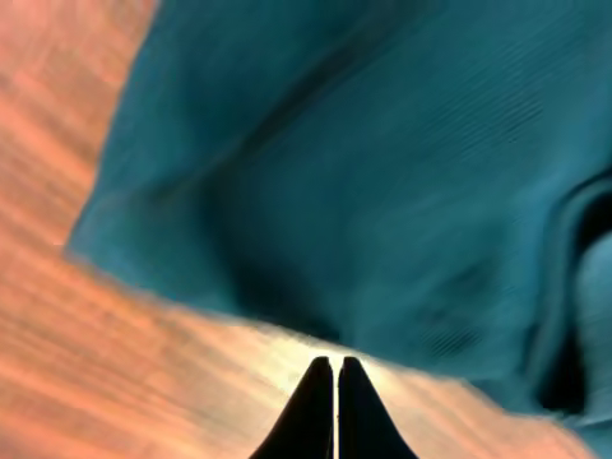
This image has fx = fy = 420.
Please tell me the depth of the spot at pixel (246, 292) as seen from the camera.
~3.9 in
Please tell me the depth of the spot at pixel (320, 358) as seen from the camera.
~3.6 in
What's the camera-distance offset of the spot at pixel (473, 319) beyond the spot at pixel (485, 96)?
~1.1 in
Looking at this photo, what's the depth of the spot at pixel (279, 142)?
~3.1 in
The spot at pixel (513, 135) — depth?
~2.9 in
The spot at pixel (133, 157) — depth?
~3.2 in
